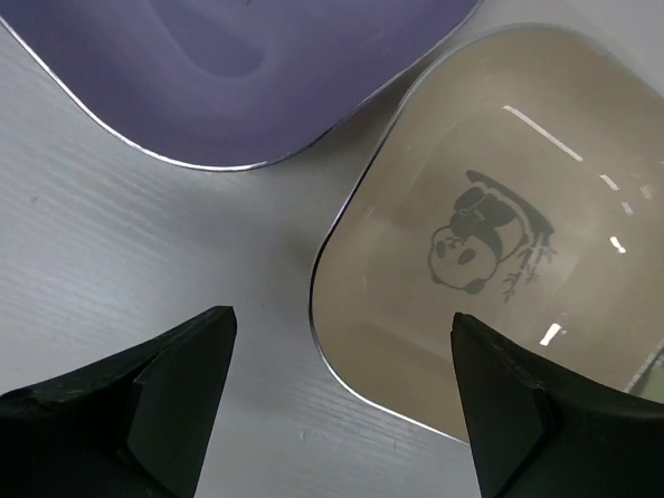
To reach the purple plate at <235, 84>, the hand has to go left.
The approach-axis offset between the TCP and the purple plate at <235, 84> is 0.06 meters.
